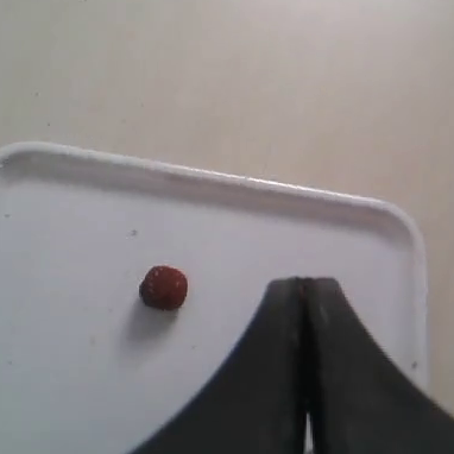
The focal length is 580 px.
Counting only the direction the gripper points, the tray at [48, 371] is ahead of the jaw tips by 5.5 inches.
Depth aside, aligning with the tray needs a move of 4.9 inches left and 5.0 inches down.
